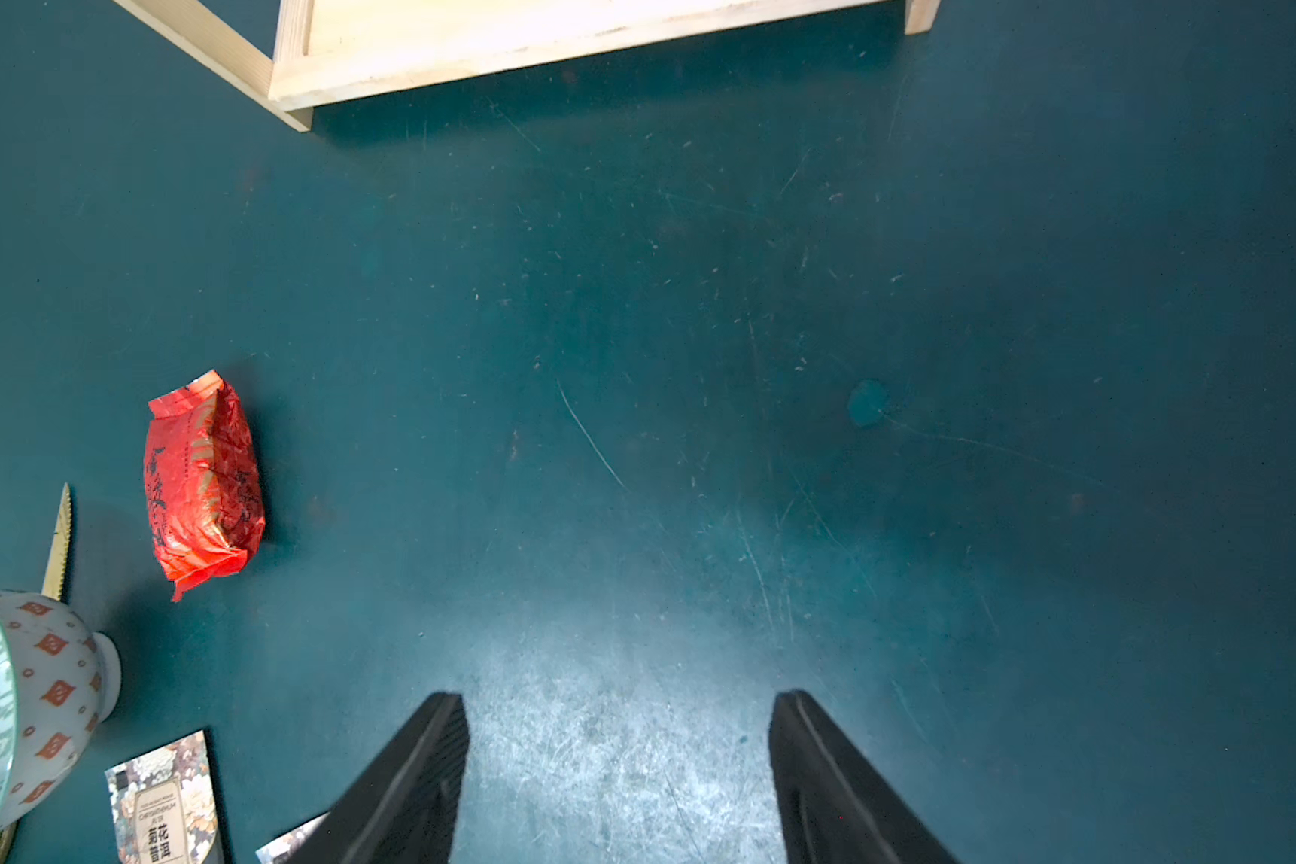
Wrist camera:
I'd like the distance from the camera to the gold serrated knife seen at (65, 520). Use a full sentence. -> Measured from the camera, the gold serrated knife seen at (65, 520) is 315 millimeters away.
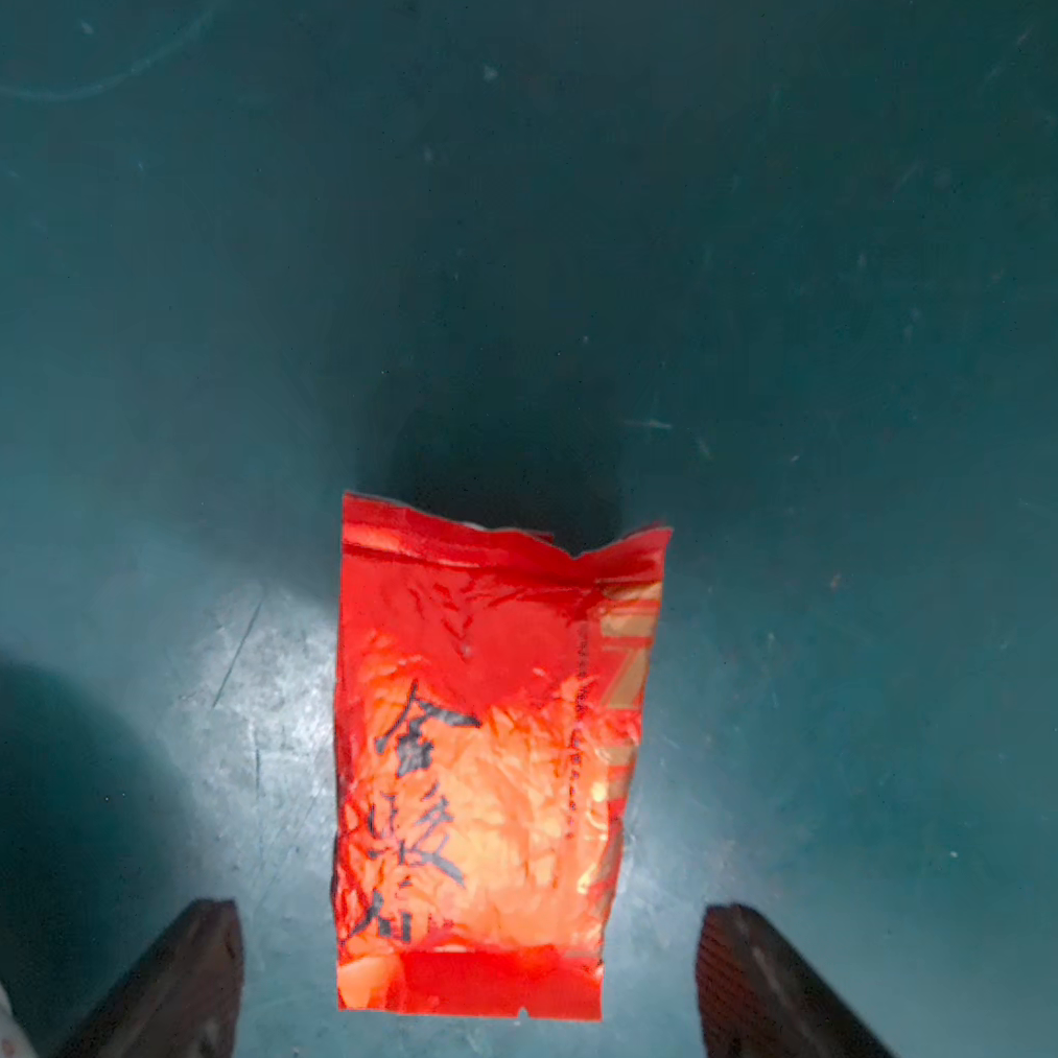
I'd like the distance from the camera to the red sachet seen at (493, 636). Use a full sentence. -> Measured from the camera, the red sachet seen at (493, 636) is 113 millimeters away.
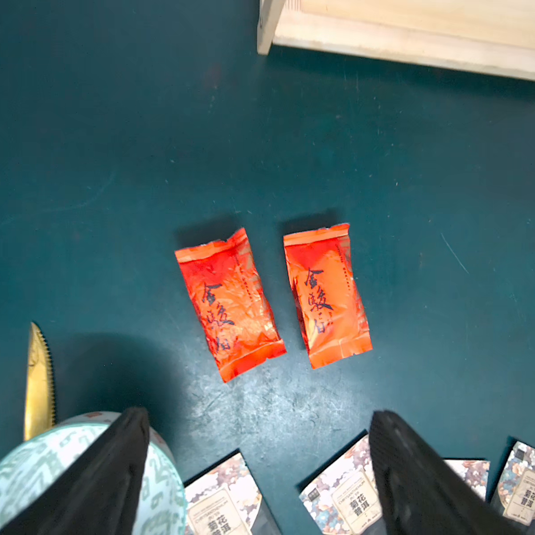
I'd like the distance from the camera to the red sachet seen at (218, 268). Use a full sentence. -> Measured from the camera, the red sachet seen at (218, 268) is 216 millimeters away.
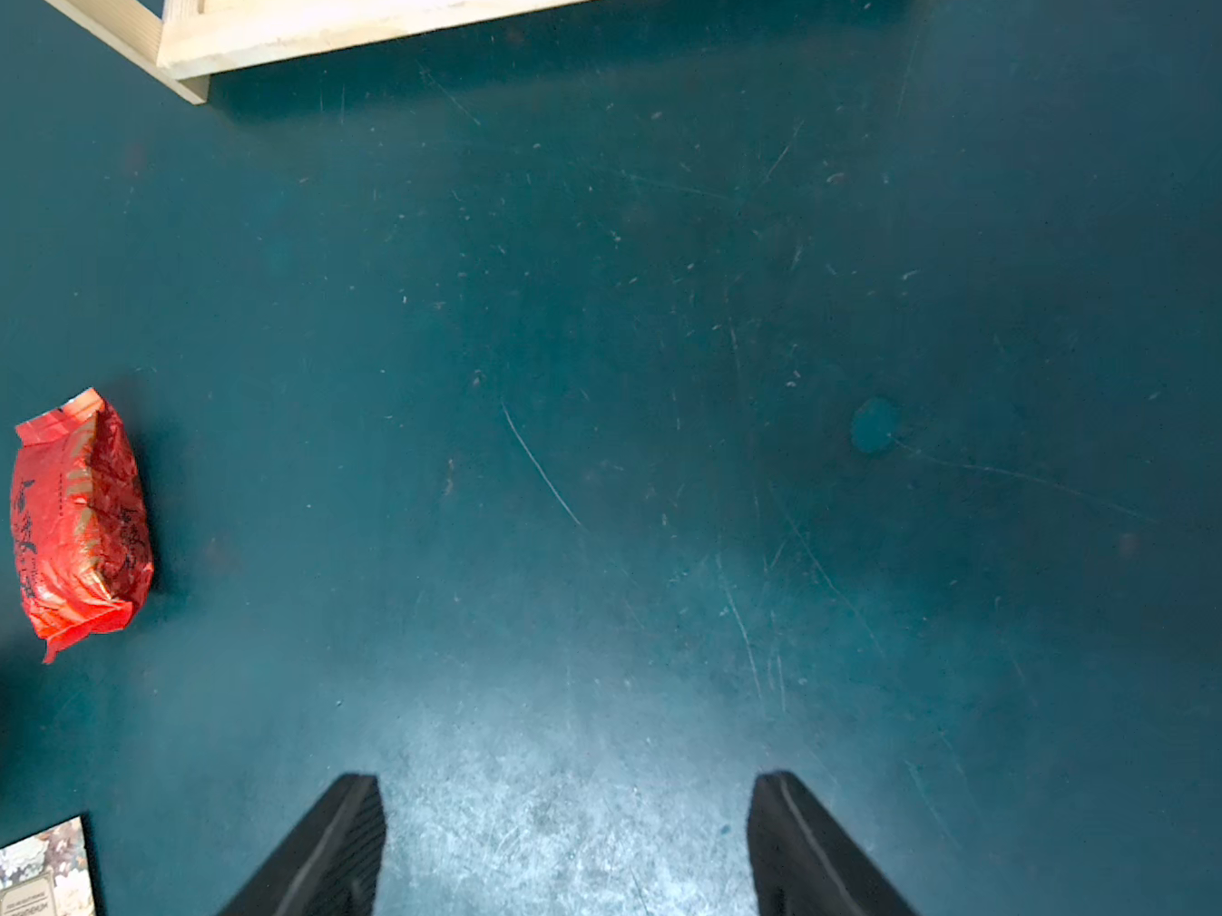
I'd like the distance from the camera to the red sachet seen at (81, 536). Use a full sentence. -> Measured from the camera, the red sachet seen at (81, 536) is 245 millimeters away.
